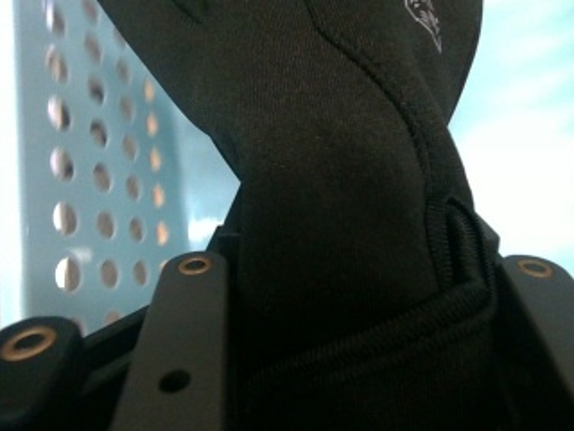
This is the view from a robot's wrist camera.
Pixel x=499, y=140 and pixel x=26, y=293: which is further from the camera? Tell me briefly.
That's pixel x=499, y=140.
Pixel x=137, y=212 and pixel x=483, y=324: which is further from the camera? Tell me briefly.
That's pixel x=137, y=212.
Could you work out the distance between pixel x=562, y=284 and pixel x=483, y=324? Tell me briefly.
Roughly 1.8cm.
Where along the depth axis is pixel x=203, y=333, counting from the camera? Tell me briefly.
Approximately 6.2cm.
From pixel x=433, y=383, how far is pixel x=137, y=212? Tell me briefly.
Around 11.6cm, point to point.
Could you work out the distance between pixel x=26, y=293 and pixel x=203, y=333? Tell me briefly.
About 6.0cm, straight-line.
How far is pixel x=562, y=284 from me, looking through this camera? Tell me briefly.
Maybe 6.9cm.
